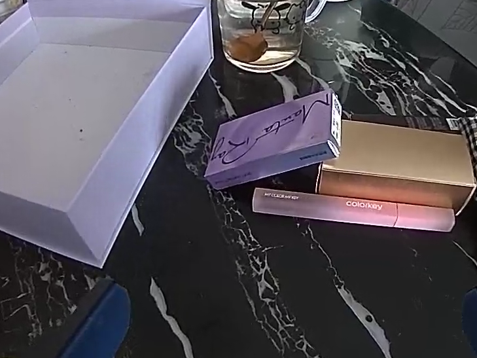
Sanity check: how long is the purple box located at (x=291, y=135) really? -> 0.091 metres
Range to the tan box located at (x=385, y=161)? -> 0.244 metres
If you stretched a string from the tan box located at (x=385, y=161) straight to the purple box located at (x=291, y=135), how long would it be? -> 0.060 metres
